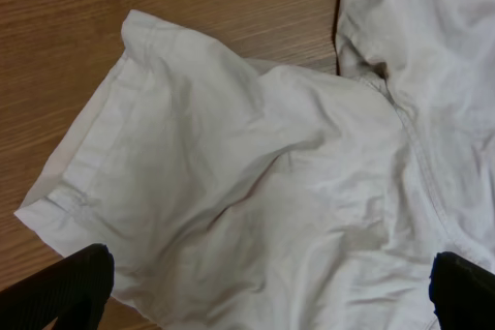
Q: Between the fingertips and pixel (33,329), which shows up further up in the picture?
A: the fingertips
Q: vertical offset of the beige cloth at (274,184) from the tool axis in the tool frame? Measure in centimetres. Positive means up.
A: -12.2
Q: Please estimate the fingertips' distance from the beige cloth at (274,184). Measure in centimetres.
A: 26.0
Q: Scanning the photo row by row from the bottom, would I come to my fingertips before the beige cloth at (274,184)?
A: yes
